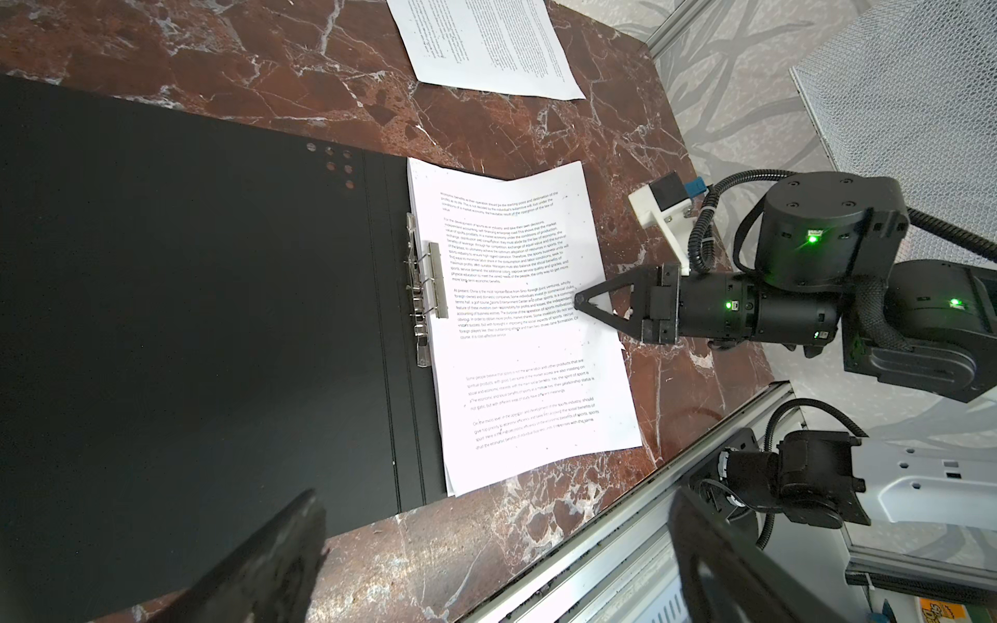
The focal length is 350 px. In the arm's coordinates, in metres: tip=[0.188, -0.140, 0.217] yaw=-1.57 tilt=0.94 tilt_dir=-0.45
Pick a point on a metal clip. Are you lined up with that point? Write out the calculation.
Metal clip: at (434, 281)
Going straight down, the gripper lands at: (351, 472)
Offset right in the image ≈ 0.049 m
Offset up in the image ≈ 0.148 m
Image right, in the arm's axes = (cos(yaw), sin(yaw)) = (cos(-1.57), sin(-1.57)) = (0.001, -1.000)
Image up, in the arm's axes = (-sin(yaw), cos(yaw)) = (1.000, 0.001)
Move = offset right * image right + offset up * image up = 0.049 * (0.001, -1.000) + 0.148 * (1.000, 0.001) = (0.148, -0.049) m
New position = tip + move = (0.188, -0.140) + (0.148, -0.049) = (0.336, -0.189) m
Distance to move = sqrt(0.148^2 + (-0.049)^2) = 0.156 m
Lined up (within 0.02 m)? 0.156 >= 0.02, so no
